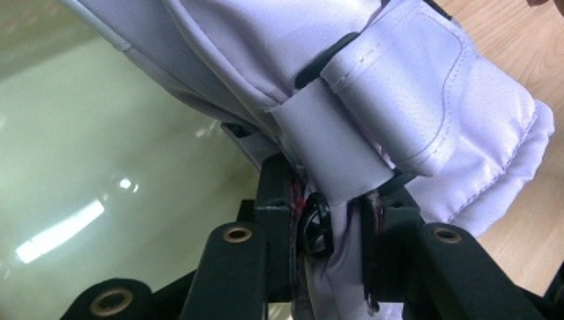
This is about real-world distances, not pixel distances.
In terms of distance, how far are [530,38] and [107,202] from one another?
0.481m

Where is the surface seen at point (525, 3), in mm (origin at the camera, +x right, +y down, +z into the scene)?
(305, -195, 423)

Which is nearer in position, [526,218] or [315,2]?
[315,2]

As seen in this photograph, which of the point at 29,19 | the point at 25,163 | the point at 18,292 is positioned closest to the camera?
the point at 18,292

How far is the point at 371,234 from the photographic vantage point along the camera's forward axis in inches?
3.21

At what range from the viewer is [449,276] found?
0.195 ft

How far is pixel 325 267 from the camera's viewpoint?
0.089 metres

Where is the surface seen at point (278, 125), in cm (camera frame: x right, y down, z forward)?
(-0.1, -0.9, 8.6)

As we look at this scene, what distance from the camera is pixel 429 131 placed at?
0.239 feet

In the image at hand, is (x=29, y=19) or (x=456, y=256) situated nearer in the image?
(x=456, y=256)

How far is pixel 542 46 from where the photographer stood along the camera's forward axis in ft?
1.319

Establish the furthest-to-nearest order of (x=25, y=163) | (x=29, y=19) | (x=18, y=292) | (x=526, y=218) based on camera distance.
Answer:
(x=526, y=218) > (x=29, y=19) > (x=25, y=163) > (x=18, y=292)

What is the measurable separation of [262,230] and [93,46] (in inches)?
10.79

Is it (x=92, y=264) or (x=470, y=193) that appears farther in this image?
(x=92, y=264)

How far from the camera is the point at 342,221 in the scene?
8.6 cm

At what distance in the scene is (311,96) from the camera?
77 millimetres

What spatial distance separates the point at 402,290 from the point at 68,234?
222mm

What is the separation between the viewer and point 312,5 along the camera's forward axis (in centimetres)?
7.4

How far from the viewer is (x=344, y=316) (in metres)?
0.088

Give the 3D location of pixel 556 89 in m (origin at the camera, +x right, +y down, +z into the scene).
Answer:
(0.312, -0.081, 0.380)

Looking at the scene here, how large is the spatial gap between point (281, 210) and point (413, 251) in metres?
0.031

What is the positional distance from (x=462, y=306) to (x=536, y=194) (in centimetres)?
34.2
